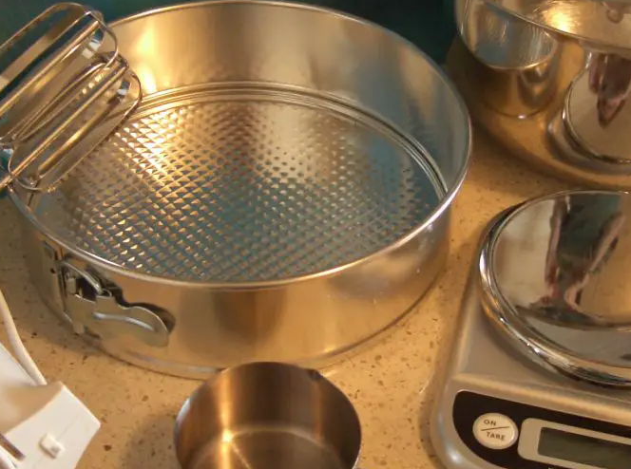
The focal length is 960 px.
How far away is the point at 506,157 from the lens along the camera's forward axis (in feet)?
2.86

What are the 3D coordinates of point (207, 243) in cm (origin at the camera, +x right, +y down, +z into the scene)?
(-9, 1, 76)

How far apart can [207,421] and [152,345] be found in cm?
7

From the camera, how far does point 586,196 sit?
77 centimetres

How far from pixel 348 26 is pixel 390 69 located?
5 centimetres

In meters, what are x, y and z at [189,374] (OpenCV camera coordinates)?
(-0.09, 0.10, 0.67)

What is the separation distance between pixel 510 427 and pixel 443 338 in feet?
0.34

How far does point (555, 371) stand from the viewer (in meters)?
0.65

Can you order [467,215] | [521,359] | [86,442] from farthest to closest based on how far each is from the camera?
[467,215] > [521,359] > [86,442]

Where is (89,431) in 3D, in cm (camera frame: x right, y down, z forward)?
(-13, 11, 55)

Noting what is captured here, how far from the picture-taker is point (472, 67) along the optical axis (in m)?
0.79

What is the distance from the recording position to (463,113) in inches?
29.5

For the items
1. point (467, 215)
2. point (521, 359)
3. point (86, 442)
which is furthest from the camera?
point (467, 215)

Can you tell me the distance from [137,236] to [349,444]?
26cm

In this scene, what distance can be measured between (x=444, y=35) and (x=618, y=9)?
0.56ft

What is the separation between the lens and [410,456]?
2.08 feet

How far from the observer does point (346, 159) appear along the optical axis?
857 mm

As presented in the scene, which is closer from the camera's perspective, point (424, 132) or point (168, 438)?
point (168, 438)

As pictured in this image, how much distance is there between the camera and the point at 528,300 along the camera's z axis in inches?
27.2

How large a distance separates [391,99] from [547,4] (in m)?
0.20

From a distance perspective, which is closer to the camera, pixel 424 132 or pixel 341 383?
pixel 341 383

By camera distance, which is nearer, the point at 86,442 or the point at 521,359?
the point at 86,442

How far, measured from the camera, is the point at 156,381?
2.21 ft
